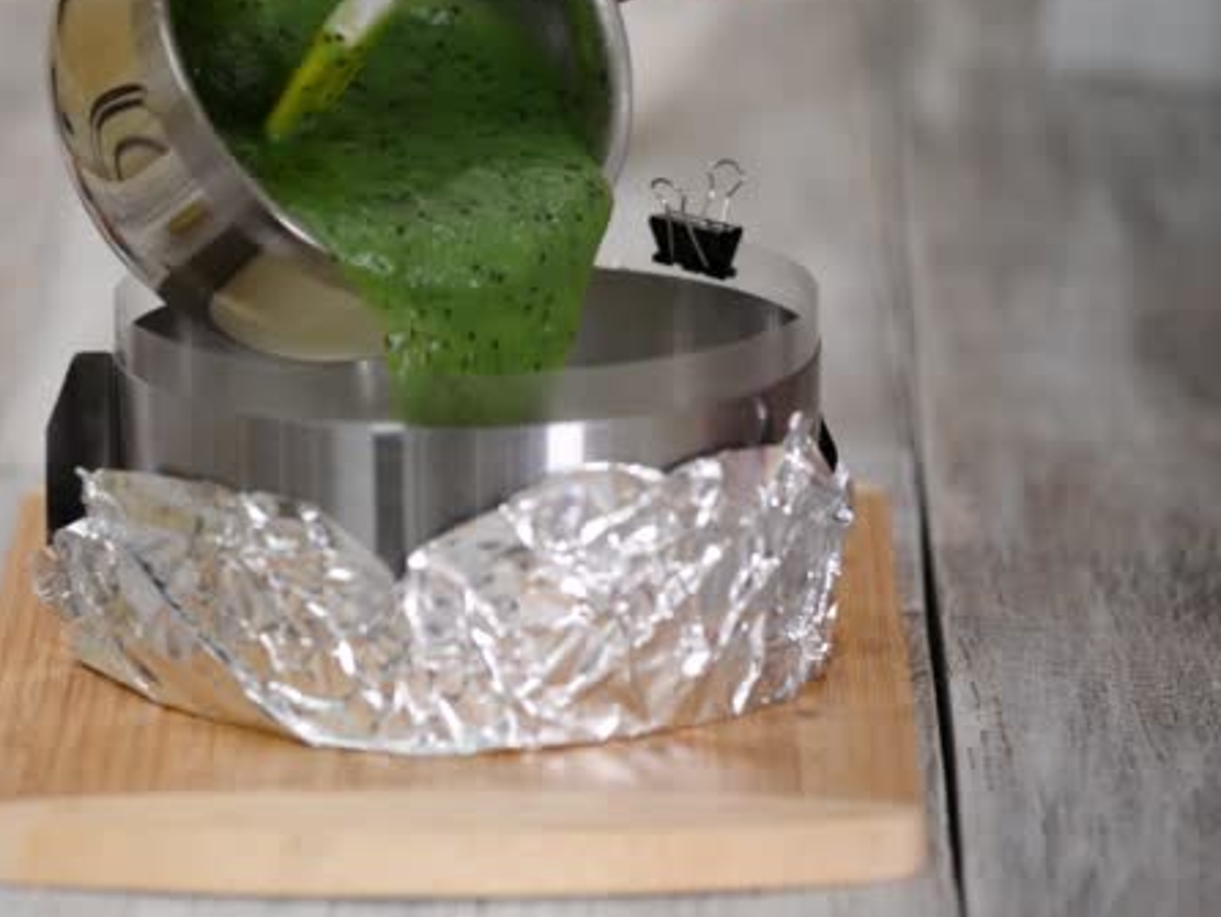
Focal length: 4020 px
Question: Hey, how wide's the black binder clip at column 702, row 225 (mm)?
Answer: 27 millimeters

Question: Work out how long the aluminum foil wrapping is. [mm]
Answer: 199 millimeters

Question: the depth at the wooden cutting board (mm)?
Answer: 999 millimeters

